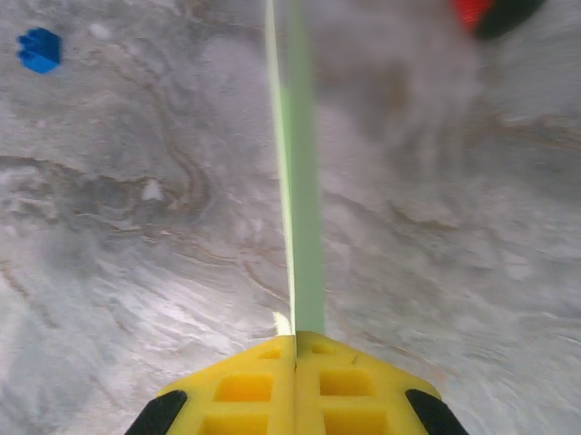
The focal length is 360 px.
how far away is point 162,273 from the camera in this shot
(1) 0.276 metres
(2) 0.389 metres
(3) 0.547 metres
(1) 0.276 metres
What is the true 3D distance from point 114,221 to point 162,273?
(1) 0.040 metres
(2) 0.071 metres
(2) 0.071 metres
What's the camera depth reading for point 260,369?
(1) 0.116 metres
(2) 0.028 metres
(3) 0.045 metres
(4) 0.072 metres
(4) 0.072 metres
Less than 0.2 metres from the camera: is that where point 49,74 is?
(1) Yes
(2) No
(2) No
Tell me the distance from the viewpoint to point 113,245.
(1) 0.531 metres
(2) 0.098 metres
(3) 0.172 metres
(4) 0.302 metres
(4) 0.302 metres
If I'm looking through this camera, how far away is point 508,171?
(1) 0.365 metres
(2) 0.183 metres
(2) 0.183 metres
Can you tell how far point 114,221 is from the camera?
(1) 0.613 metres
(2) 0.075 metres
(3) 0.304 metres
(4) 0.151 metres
(3) 0.304 metres
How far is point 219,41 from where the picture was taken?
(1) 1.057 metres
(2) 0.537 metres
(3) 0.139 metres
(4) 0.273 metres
(4) 0.273 metres
